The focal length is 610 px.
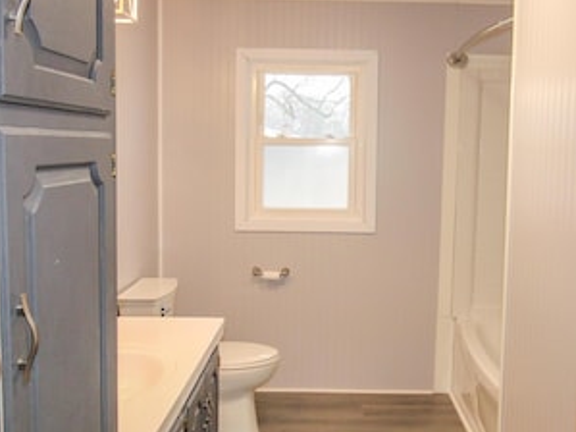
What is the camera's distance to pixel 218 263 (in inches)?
151

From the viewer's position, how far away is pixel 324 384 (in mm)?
3864

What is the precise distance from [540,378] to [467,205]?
1.97 metres

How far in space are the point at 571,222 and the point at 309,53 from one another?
2.39 metres

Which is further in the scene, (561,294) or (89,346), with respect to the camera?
(561,294)

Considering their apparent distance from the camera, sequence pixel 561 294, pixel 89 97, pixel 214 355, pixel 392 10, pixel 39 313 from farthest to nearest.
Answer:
pixel 392 10, pixel 214 355, pixel 561 294, pixel 89 97, pixel 39 313

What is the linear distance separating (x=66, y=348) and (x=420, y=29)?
3118 millimetres

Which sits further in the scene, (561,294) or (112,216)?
(561,294)

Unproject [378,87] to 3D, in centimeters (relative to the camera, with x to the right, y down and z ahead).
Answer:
(55, -77, 364)

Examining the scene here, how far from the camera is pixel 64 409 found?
3.30 feet

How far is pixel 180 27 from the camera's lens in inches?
146

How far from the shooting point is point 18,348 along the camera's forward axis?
0.84m

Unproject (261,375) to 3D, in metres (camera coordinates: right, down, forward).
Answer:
(-0.12, 0.79, 3.10)

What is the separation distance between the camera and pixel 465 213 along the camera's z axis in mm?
3673

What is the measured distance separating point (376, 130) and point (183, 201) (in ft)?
4.10

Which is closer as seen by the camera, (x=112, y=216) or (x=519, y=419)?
(x=112, y=216)

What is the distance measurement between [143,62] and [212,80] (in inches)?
17.1

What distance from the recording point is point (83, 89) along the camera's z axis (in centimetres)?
107

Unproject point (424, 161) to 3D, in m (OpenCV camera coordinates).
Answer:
(0.84, -0.34, 3.66)

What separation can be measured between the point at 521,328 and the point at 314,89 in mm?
2213

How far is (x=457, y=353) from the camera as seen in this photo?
12.0ft

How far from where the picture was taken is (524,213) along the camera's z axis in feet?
6.40

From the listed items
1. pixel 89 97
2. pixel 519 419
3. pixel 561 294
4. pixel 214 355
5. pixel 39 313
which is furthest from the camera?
pixel 214 355
